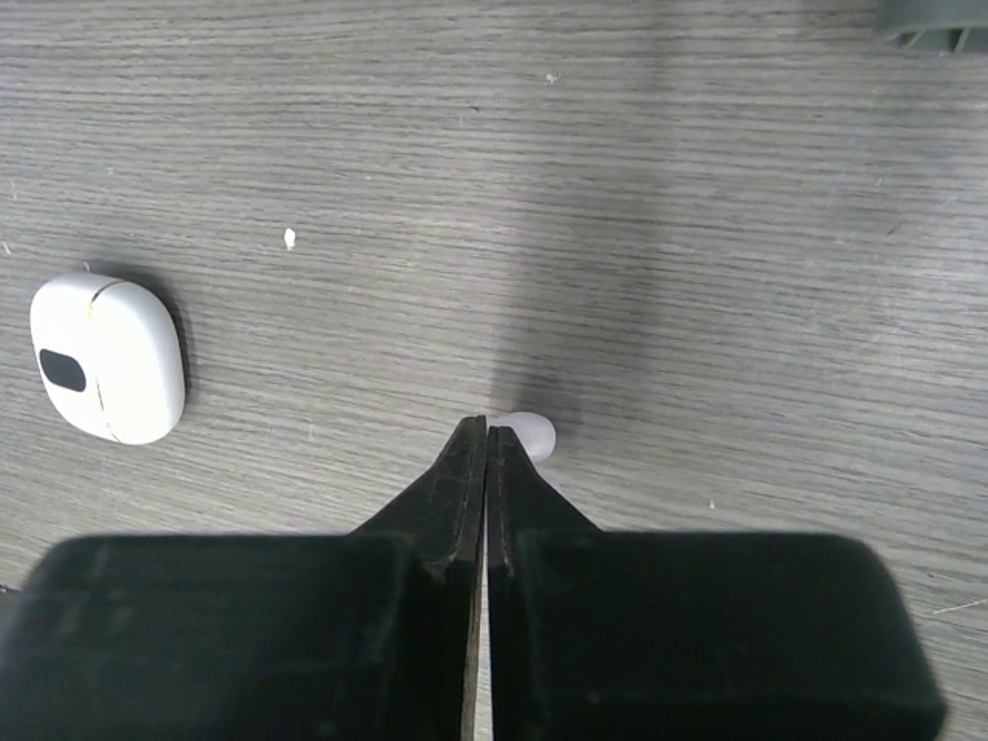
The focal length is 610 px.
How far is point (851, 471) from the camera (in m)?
0.142
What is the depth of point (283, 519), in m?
0.210
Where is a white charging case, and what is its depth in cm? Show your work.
Location: (108, 354)
Edges: (93, 275), (124, 442)
Size in the image = √((124 − 93)² + (442 − 275)²) = 170 px
True size ≈ 5.2 cm
Distance from the camera = focal length × true size / size in the image = 610 × 5.2 / 170 = 18.7 cm
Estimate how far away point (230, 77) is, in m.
0.153
